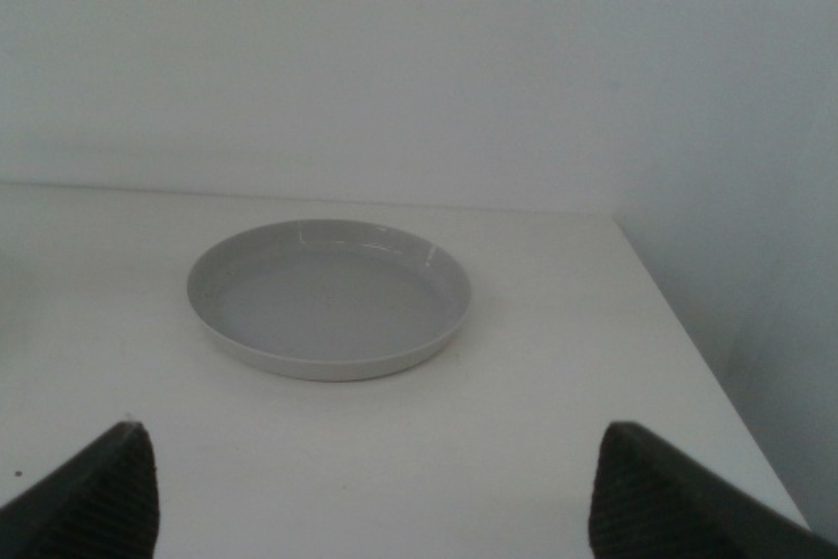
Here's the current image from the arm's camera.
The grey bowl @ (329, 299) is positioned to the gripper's left.
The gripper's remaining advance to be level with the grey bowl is 34.5 centimetres.
